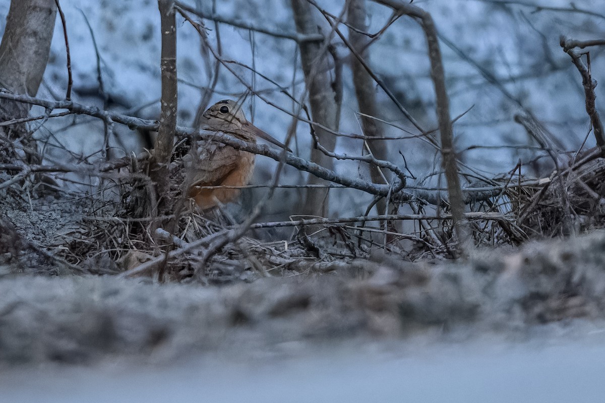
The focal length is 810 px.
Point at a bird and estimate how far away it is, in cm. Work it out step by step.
Position in the image: (221, 156)
Edge pixels: (200, 208), (241, 105)
Span in the image = √((241 - 200)² + (208 - 105)²) = 111 px
True span ≈ 13.9 cm
Distance from the camera = focal length · true span / span in the image = 810 · 13.9 / 111 = 101.4 cm
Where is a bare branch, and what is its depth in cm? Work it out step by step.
Position in the image: (380, 217)
Edge pixels: (250, 226), (504, 215)
Span in the image = √((504 - 250)² + (226 - 215)²) = 254 px
True span ≈ 27.1 cm
Distance from the camera = focal length · true span / span in the image = 810 · 27.1 / 254 = 86.4 cm
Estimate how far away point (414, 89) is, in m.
1.080
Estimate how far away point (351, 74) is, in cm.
114.4
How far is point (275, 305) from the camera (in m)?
0.606
